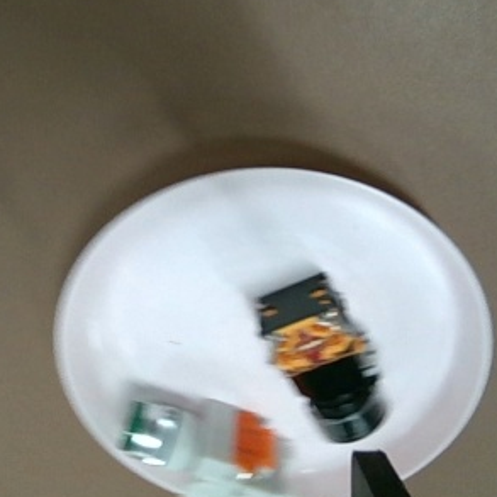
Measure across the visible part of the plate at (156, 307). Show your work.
Actual size ≈ 18.6 cm
Edge pixels: (59, 298), (486, 377)
Size in pixels = √((486 - 59)² + (377 - 298)²) = 434 px
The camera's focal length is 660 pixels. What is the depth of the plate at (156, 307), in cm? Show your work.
Depth = focal length × actual size / size in pixels = 660 × 18.6 / 434 = 28.3 cm
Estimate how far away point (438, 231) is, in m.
0.26
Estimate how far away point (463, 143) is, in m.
0.25
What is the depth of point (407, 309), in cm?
28.1
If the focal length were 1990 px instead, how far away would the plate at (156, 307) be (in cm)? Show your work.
Depth = focal length × actual size / size in pixels = 1990 × 18.6 / 434 = 85.3 cm
